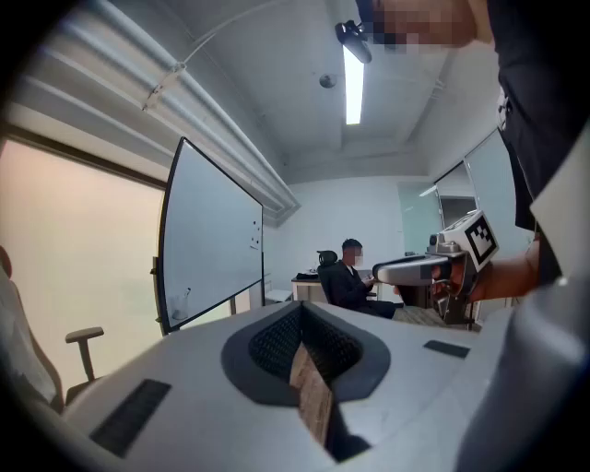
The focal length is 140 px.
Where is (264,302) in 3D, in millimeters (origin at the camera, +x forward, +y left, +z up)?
(1573, 401, -835)

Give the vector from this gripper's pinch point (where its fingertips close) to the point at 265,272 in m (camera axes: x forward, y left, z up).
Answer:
(2.281, 0.576, -0.623)

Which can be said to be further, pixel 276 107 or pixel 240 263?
pixel 276 107

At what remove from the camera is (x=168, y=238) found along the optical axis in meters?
0.47

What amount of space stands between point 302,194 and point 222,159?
1.88 meters

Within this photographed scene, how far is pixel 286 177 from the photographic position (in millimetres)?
2989

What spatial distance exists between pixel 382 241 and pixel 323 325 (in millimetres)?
2660

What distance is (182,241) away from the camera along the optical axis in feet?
1.79

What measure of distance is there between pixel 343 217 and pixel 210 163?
89.87 inches

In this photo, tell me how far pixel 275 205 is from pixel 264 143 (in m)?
1.16

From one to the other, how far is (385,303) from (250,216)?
1.68 metres

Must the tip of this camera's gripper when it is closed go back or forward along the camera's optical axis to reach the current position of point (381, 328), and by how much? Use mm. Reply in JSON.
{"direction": "back", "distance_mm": 55}

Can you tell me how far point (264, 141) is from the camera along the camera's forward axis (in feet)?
7.14

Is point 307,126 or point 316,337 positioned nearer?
point 316,337

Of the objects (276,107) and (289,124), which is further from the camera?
(289,124)

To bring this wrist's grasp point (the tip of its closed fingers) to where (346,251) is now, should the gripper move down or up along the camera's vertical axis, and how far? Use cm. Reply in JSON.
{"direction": "down", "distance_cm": 12.2}

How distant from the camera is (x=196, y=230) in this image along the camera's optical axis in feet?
2.12

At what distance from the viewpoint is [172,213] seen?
49.4 cm

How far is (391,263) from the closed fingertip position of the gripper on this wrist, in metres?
0.15

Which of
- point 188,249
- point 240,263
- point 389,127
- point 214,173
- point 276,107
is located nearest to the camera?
point 188,249

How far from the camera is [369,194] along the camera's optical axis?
243.4 cm

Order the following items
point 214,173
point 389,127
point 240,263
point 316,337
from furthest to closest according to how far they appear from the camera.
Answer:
point 389,127 > point 240,263 > point 214,173 > point 316,337

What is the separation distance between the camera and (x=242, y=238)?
3.862ft

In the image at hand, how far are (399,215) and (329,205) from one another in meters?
1.34

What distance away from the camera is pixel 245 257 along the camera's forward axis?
3.966ft

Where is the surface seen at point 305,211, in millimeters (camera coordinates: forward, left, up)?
(2748, -171, 458)

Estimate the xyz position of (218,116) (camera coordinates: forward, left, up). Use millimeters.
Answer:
(664, 508, 759)
